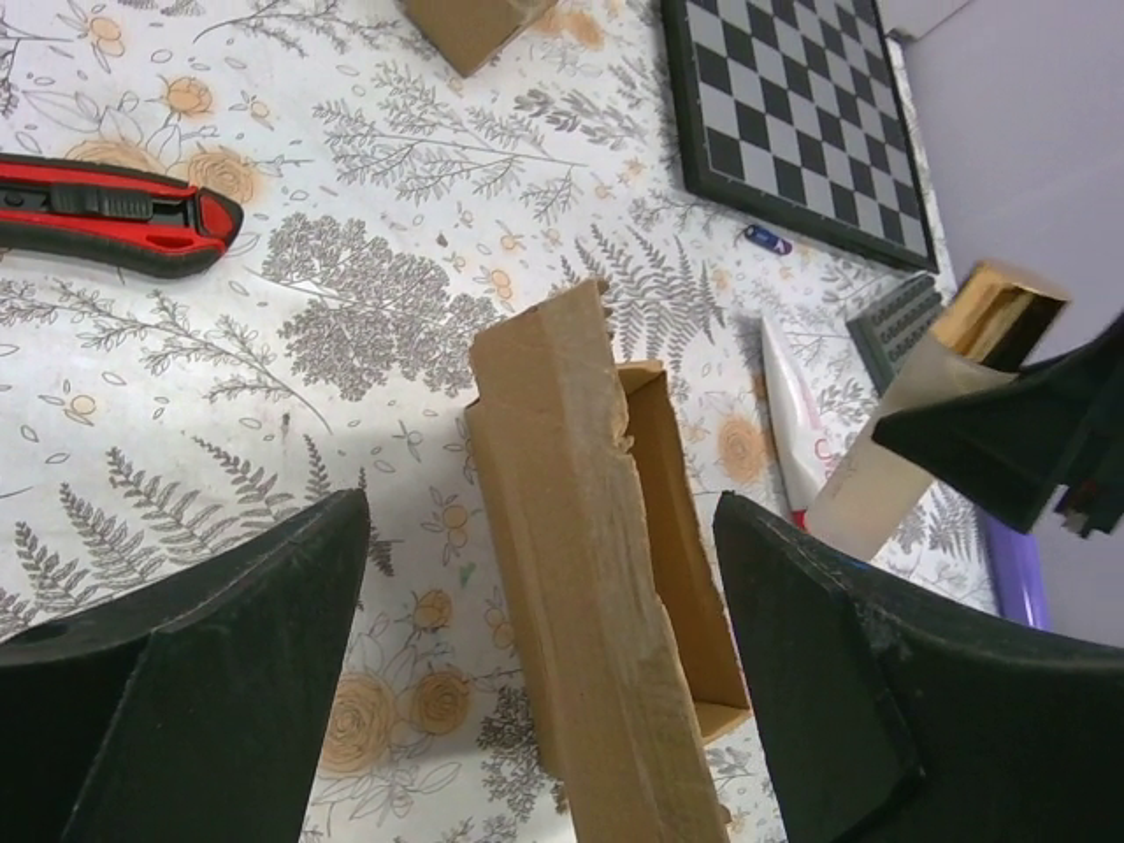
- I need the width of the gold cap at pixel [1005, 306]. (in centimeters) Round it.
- approximately 4 centimeters
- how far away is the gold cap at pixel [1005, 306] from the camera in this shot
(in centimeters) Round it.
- approximately 29 centimeters
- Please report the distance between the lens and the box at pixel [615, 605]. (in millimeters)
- approximately 185 millimeters
